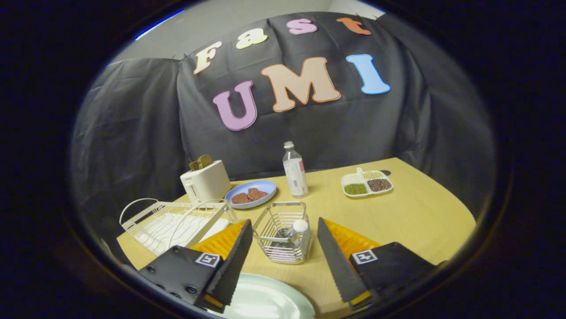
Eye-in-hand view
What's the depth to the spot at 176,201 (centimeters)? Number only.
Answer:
63.5
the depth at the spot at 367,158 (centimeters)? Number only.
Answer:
62.4
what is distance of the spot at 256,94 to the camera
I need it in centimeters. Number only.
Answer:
69.3
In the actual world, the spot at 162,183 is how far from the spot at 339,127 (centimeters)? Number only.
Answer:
113.7
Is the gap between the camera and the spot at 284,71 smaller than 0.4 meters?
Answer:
no
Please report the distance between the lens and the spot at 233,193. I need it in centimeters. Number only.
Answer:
55.8
